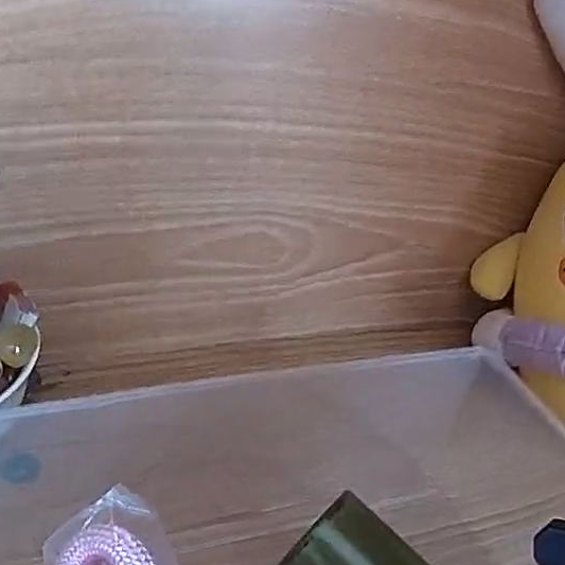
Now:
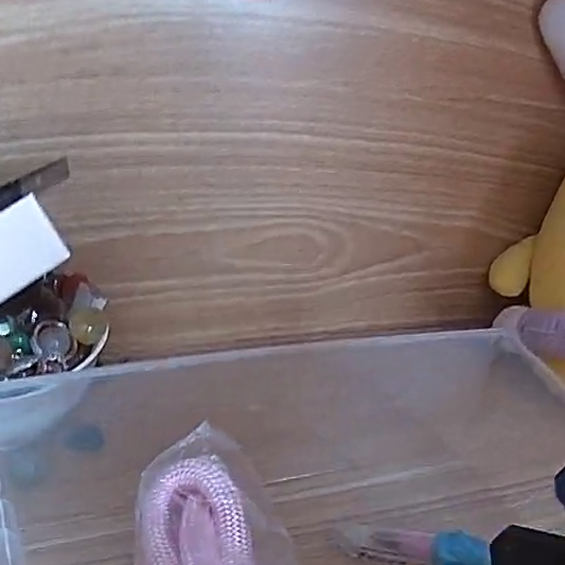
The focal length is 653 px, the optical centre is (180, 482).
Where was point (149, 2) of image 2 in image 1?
out of view
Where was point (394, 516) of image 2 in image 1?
hidden
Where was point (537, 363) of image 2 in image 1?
[521, 387]
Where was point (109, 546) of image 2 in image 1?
out of view
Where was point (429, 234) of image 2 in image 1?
[406, 231]
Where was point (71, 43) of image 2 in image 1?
[1, 25]
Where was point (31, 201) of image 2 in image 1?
out of view
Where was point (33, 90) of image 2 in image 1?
out of view
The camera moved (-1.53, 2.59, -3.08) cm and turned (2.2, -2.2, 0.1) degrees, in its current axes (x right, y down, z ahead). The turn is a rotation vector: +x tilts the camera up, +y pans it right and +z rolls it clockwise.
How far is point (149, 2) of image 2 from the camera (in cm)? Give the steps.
Match in image 1: out of view, so can't triangulate
Depth ≈ 25.5 cm
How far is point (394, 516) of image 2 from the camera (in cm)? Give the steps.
Match in image 1: hidden, so can't triangulate
Depth ≈ 29.4 cm
